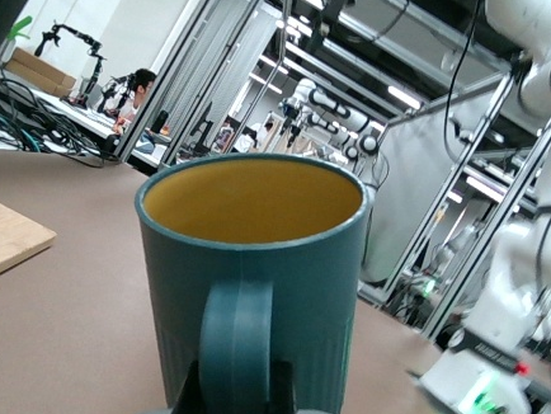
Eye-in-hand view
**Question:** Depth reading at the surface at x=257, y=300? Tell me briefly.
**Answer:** Looks like 12.5 cm.

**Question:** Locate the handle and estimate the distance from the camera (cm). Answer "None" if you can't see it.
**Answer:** x=236, y=377, 11.8 cm

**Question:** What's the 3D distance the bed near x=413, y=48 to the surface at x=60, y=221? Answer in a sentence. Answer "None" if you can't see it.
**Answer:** None

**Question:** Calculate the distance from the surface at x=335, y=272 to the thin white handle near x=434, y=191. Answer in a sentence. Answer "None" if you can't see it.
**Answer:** None

